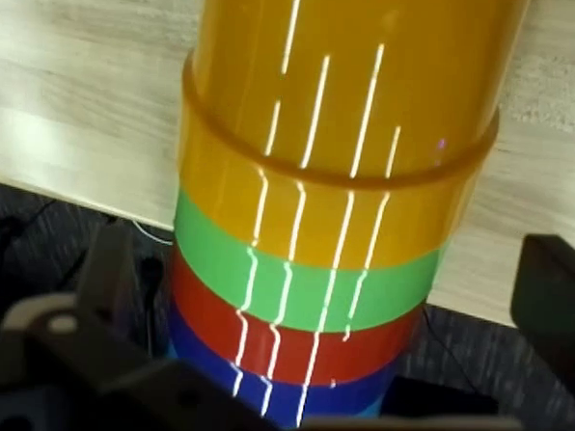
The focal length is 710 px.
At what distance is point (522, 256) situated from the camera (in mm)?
168

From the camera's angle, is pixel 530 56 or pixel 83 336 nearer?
pixel 83 336

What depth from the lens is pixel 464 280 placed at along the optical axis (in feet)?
1.005

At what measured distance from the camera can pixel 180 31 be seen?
0.835 feet

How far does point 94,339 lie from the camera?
0.109 m

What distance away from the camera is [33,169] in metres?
0.321

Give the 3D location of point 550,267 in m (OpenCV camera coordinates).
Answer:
(0.053, 0.010, 0.154)

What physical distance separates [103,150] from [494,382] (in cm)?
165.9

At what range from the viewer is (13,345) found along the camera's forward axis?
0.367 ft

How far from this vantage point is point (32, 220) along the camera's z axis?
2.107 m

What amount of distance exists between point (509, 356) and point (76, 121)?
159.2cm

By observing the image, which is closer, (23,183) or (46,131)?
(46,131)

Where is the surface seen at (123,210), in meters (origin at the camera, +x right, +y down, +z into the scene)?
(-0.076, -0.002, 0.324)

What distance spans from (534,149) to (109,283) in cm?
17.8

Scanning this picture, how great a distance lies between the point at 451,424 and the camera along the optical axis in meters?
0.101

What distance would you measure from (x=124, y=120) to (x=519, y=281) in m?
0.178

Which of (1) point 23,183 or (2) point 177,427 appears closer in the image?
(2) point 177,427
